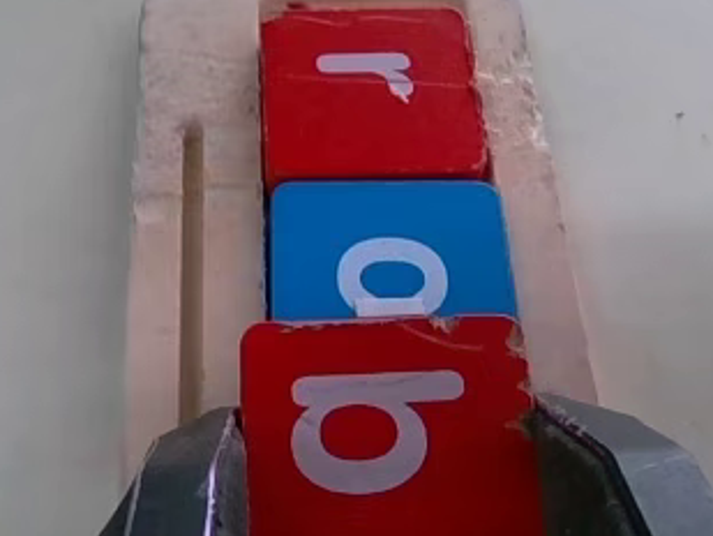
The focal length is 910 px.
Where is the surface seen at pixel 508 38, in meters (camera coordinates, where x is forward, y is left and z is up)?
(0.150, -0.024, 0.036)

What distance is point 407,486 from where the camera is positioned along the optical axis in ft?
0.304

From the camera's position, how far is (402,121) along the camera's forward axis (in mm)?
132

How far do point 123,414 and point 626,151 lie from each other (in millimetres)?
87

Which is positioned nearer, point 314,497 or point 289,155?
point 314,497

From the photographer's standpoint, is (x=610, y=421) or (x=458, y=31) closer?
(x=610, y=421)

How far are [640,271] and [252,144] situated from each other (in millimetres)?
59

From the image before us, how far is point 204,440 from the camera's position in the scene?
0.088 meters

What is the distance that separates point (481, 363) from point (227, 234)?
43 mm

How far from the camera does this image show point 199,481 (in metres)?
0.078

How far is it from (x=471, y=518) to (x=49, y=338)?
6.2 cm

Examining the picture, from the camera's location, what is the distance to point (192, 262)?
0.401 ft

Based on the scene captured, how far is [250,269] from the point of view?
123 millimetres

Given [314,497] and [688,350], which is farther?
[688,350]

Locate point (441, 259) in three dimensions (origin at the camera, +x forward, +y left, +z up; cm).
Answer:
(12.0, -1.1, 0.1)

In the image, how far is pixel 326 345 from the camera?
101 millimetres

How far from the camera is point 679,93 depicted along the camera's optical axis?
155 mm

